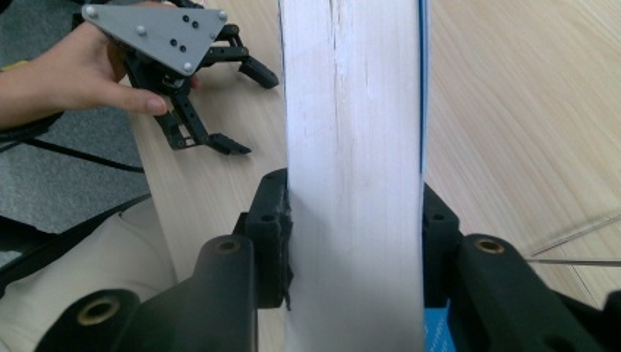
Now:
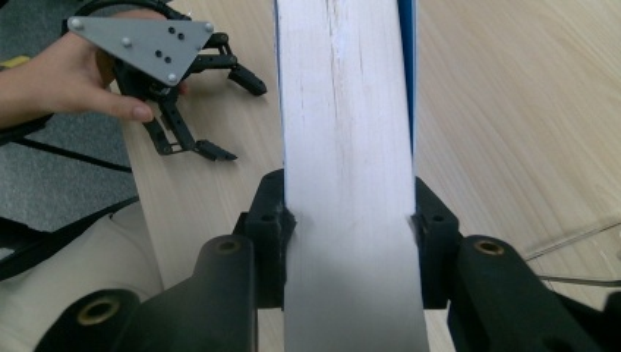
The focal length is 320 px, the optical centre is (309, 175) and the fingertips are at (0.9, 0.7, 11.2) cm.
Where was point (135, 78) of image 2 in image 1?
[148, 70]
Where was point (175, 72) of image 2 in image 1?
[190, 61]
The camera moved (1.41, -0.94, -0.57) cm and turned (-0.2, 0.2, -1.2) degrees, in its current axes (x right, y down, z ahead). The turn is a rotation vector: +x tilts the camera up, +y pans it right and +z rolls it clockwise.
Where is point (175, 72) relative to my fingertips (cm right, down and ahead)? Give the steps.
In image 1: (190, 61)
Lens distortion: small
Without the rotation = (190, 61) rotated by (0.2, -0.2, 1.2) degrees = (191, 57)
Shift in x = 191 - 175 = 16 px
Pixels from centre = 191 - 309 = -118 px
Depth = (focal length · move right - pixels from centre · move ahead) / shift = (320 · 1.41 - (-118) · (-0.57)) / 16 = (451.2 - 67.26) / 16 = 383.94 / 16 = 24.0 cm
Right of the camera ≈ -10.2 cm
Down from the camera ≈ -7.8 cm
Offset = (right, down, depth) - fingertips = (-10.2, -7.8, 24.0) - (0.9, 0.7, 11.2) = (-11.1, -8.5, 12.8) cm
Would closing now pinch that exact spot? no
